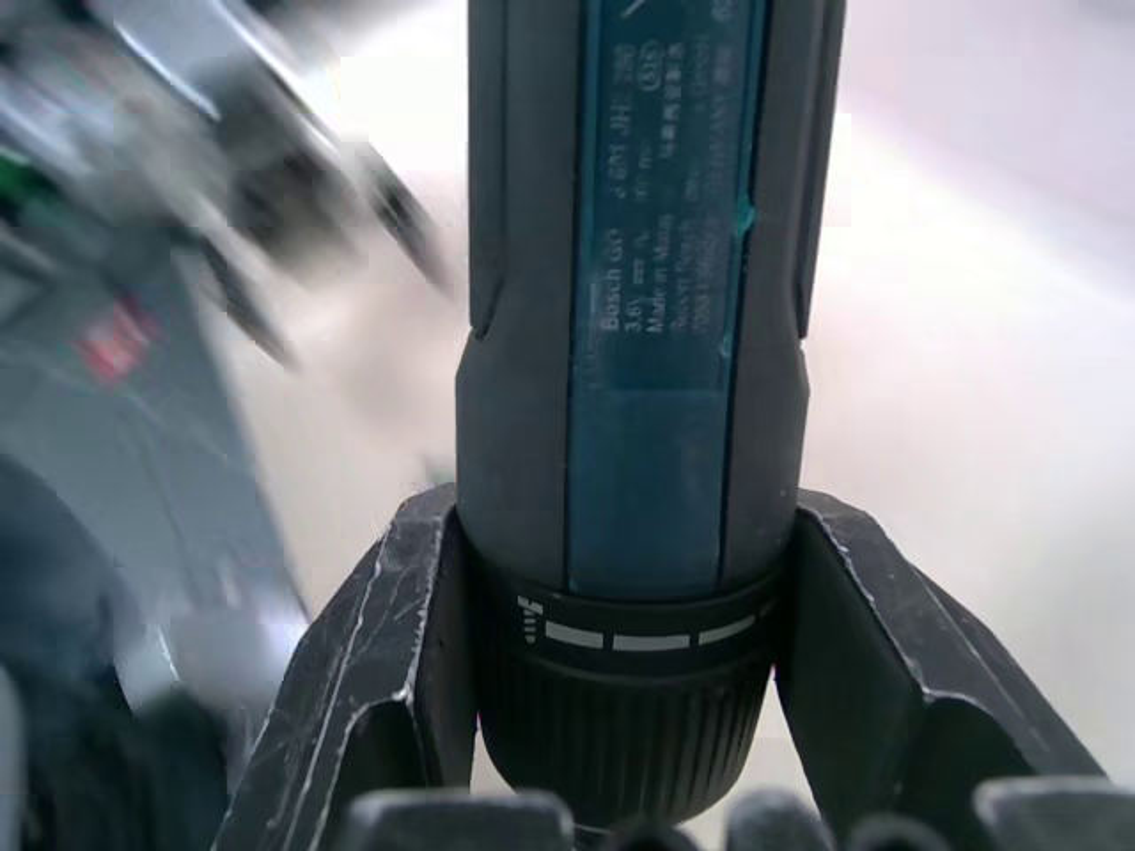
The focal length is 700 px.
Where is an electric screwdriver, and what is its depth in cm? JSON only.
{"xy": [651, 133], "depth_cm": 5.8}
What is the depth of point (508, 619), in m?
0.073
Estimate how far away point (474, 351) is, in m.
0.069
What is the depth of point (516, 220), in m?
0.062
